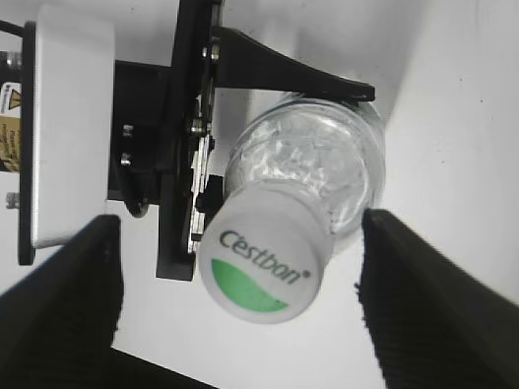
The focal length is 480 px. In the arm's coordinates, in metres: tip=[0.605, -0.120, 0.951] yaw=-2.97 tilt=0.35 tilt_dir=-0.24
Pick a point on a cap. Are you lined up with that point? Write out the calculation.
Cap: pixel (267, 264)
Spot straight below the gripper: (241, 250)
Gap right in the picture ≈ 0.007 m
Gap up in the picture ≈ -0.001 m
Picture right, in the arm's axes = (cos(yaw), sin(yaw)) = (cos(-2.97), sin(-2.97)) = (-0.985, -0.171)
Picture up, in the arm's axes = (-sin(yaw), cos(yaw)) = (0.171, -0.985)
Move = gap right × picture right + gap up × picture up = 0.007 × (-0.985, -0.171) + (-0.001) × (0.171, -0.985) = (-0.007, 0.000) m
New position = tip + move = (0.605, -0.120) + (-0.007, 0.000) = (0.598, -0.120) m
Distance to move = √((-0.007)² + 0.000²) = 0.007 m
Lined up (within 0.02 m)? 0.007 < 0.02, so yes
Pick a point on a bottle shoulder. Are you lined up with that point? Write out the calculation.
Bottle shoulder: pixel (309, 157)
Spot straight below the gripper: (241, 250)
Gap right in the picture ≈ 0.008 m
Gap up in the picture ≈ 0.009 m
Picture right, in the arm's axes = (cos(yaw), sin(yaw)) = (cos(-2.97), sin(-2.97)) = (-0.985, -0.171)
Picture up, in the arm's axes = (-sin(yaw), cos(yaw)) = (0.171, -0.985)
Move = gap right × picture right + gap up × picture up = 0.008 × (-0.985, -0.171) + 0.009 × (0.171, -0.985) = (-0.006, -0.010) m
New position = tip + move = (0.605, -0.120) + (-0.006, -0.010) = (0.599, -0.130) m
Distance to move = √((-0.006)² + (-0.010)²) = 0.012 m
Lined up (within 0.02 m)? 0.012 < 0.02, so yes
